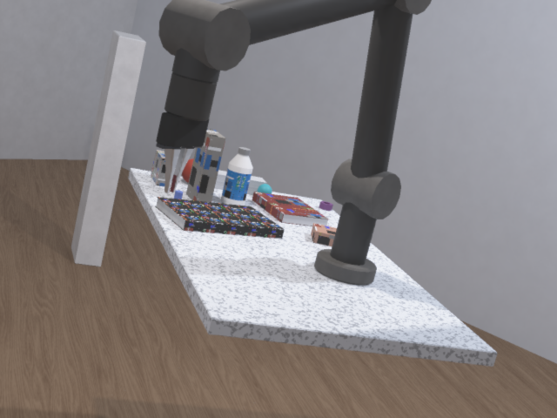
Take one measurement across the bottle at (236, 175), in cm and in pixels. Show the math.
Real size ≈ 6.0 cm
Edges: (226, 173), (250, 179)
Size in the image = sqrt((250 - 226)^2 + (179 - 173)^2) = 25 px
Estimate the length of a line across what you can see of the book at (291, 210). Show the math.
Real size ≈ 15.8 cm
Edges: (259, 206), (322, 214)
Size in the image = sqrt((322 - 259)^2 + (214 - 206)^2) = 64 px
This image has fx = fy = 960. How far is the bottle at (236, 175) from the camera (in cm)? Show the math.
Distance from the camera = focal length * real size / size in the image = 960 * 6.0 / 25 = 230.4 cm
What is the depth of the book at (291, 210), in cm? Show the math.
Distance from the camera = focal length * real size / size in the image = 960 * 15.8 / 64 = 237.0 cm
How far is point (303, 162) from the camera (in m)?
5.47
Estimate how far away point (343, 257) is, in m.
1.98
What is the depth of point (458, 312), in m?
4.88
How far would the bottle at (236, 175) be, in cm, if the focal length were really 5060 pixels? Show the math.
Distance from the camera = focal length * real size / size in the image = 5060 * 6.0 / 25 = 1214.4 cm
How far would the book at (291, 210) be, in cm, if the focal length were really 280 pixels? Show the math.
Distance from the camera = focal length * real size / size in the image = 280 * 15.8 / 64 = 69.1 cm
